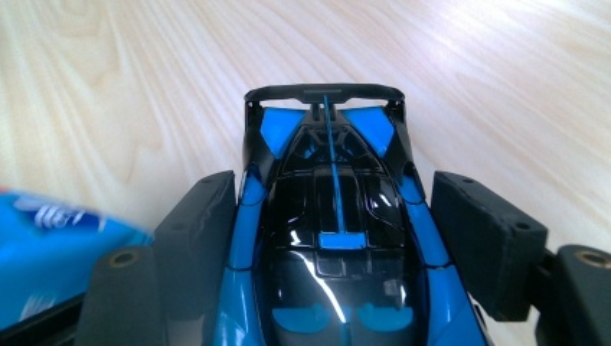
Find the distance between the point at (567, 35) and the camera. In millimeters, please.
186 mm
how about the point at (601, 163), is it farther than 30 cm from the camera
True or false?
false
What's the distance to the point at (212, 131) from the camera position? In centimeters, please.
17 cm
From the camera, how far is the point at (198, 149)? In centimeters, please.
16 cm
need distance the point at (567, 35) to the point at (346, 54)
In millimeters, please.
132 mm
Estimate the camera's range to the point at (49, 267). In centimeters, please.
10 cm
